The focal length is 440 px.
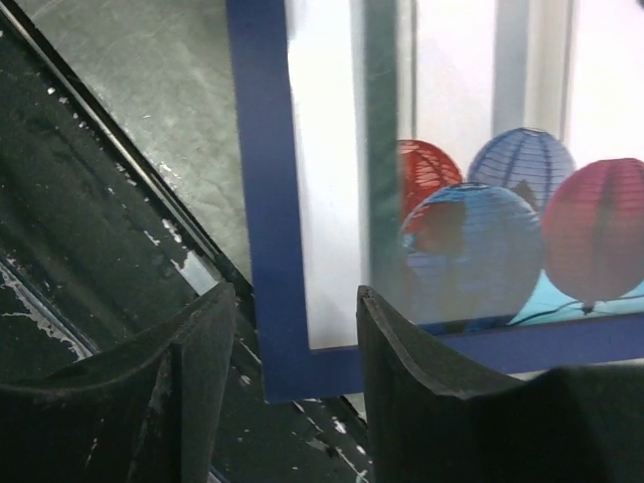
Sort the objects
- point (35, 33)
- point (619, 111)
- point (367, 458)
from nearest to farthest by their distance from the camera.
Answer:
point (35, 33), point (619, 111), point (367, 458)

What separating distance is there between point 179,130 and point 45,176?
0.055 m

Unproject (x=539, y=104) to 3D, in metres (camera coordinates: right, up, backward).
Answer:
(0.086, 0.054, -0.173)

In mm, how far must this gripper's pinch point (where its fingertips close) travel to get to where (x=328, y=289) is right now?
34

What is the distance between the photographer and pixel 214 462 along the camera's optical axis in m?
0.203

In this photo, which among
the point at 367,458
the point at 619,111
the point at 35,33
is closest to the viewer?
the point at 35,33

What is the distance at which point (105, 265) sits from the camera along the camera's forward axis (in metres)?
0.176

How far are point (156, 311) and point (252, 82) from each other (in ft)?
0.334

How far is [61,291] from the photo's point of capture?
176mm

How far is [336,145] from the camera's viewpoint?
16.7cm

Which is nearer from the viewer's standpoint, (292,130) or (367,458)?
(292,130)

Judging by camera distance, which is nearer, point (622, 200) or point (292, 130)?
point (292, 130)

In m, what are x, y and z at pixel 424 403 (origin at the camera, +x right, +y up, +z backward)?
(0.014, -0.023, -0.062)

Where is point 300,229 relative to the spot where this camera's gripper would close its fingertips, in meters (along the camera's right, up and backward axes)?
(0.001, 0.022, -0.019)

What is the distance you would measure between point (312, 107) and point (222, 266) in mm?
75

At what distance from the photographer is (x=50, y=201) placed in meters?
0.168

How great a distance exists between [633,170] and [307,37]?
0.145m

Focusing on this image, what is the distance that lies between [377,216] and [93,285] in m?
0.120

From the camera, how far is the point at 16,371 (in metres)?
0.178

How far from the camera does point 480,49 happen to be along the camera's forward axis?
165 mm

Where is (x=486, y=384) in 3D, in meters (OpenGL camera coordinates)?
(0.025, -0.022, -0.068)

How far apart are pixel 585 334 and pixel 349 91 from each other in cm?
14.6

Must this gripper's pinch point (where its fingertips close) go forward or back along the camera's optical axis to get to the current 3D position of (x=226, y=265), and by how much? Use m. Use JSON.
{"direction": "forward", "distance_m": 0.035}

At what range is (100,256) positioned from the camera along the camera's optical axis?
175mm

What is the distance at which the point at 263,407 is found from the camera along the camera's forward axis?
0.200 meters

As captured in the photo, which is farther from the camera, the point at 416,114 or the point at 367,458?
the point at 367,458

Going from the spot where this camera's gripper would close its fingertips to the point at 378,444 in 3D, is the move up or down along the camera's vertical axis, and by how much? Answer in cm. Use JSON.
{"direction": "down", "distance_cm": 2.8}
